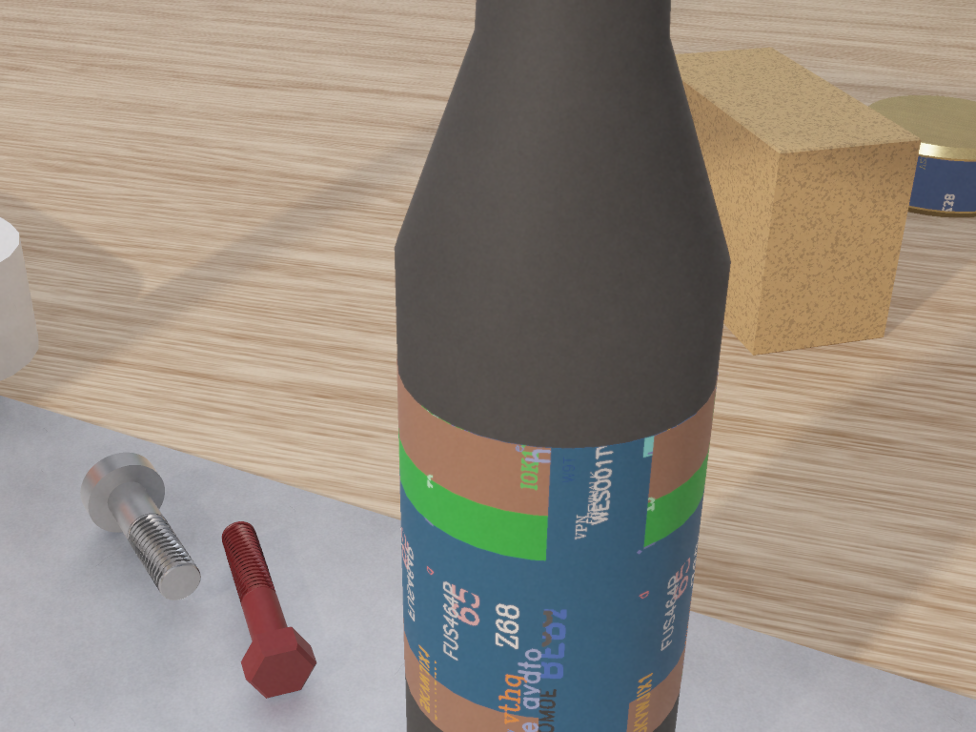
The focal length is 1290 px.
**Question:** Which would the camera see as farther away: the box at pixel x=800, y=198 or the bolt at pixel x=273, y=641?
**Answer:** box

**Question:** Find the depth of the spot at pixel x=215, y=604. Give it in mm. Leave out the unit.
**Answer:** 355

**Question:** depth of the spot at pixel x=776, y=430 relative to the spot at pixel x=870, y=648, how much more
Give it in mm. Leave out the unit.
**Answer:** 96

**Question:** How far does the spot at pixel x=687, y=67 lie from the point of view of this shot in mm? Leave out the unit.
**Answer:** 540

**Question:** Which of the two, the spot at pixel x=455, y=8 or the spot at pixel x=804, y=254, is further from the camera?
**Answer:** spot at pixel x=455, y=8

